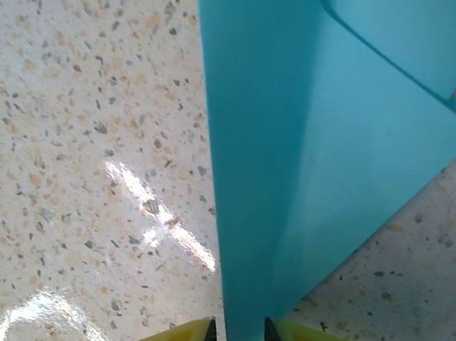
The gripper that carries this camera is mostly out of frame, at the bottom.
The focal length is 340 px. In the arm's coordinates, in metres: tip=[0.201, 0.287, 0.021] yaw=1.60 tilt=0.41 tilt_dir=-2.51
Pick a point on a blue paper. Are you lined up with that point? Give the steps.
Blue paper: pixel (327, 138)
Going straight down, the gripper lands at: (248, 320)
Error right in the image: about 0.022 m
Error up in the image: about 0.053 m
Image right, in the arm's axes = (cos(yaw), sin(yaw)) = (cos(1.60), sin(1.60)) = (-0.029, 1.000)
Image up, in the arm's axes = (-sin(yaw), cos(yaw)) = (-1.000, -0.029)
Move = error right * image right + error up * image up = 0.022 * (-0.029, 1.000) + 0.053 * (-1.000, -0.029) = (-0.054, 0.020) m
Target = tip + move = (0.201, 0.287) + (-0.054, 0.020) = (0.147, 0.307) m
Length of the move = sqrt((-0.054)^2 + 0.020^2) = 0.058 m
Lined up (within 0.02 m)? 0.058 >= 0.02, so no
